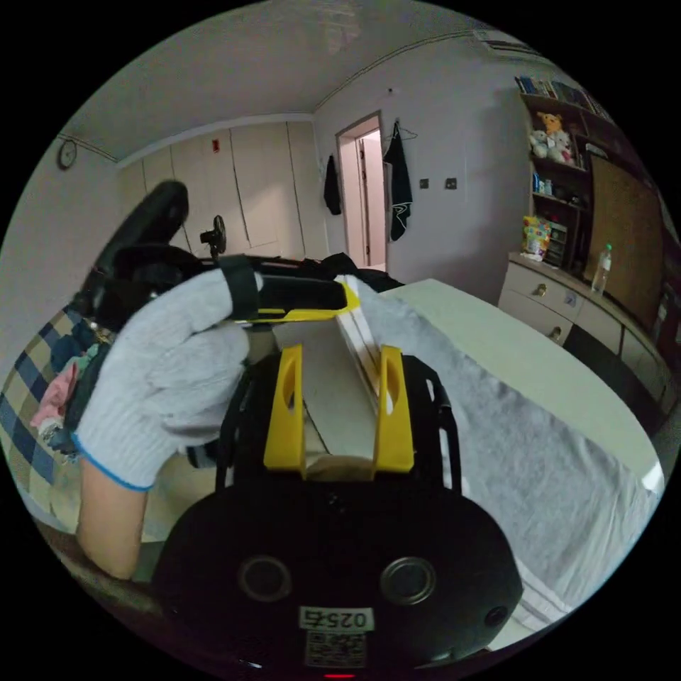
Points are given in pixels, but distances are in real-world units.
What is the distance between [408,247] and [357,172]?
1.433 m

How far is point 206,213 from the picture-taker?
2.041 m

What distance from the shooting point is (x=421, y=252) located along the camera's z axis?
180.5 centimetres

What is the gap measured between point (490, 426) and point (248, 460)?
23.9cm

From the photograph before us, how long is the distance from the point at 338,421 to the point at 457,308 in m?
0.341

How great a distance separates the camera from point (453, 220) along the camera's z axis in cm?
135.4

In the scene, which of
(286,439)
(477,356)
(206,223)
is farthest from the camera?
(206,223)

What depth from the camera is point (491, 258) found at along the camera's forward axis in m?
1.222

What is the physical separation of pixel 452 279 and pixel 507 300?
873 millimetres

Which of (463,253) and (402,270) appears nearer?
(463,253)

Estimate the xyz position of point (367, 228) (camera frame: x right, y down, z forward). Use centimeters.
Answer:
(36.4, -178.0, 262.9)

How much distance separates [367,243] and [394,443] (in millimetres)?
3173

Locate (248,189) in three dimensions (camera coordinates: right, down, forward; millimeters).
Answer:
(-1334, -2252, 2116)

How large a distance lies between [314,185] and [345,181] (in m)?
0.617

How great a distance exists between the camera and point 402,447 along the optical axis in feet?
0.209

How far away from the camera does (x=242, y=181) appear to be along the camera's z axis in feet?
6.599

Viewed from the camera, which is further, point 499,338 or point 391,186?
point 391,186

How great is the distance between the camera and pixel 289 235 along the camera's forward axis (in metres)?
2.760

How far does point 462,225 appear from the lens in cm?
131.1

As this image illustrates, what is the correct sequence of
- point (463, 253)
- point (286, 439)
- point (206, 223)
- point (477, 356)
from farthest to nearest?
point (206, 223) > point (463, 253) > point (477, 356) > point (286, 439)

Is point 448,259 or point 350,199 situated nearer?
point 448,259

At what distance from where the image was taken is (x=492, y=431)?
173mm

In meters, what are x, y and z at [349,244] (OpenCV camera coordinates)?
(0.100, -1.525, 2.694)
